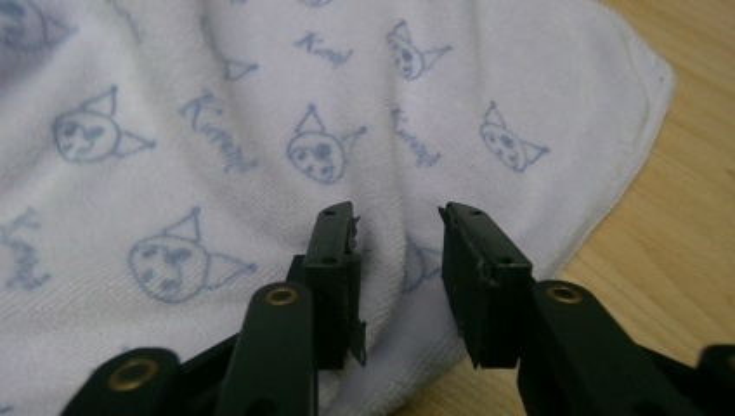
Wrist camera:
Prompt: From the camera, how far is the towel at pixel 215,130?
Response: 11.3 cm

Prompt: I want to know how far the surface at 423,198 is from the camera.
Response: 11.4 cm

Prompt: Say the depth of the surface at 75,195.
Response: 9.5 cm

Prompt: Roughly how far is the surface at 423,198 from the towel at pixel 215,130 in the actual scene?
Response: 6.6 cm

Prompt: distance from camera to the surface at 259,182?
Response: 10.5 cm

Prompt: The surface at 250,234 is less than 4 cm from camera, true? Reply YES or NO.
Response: NO

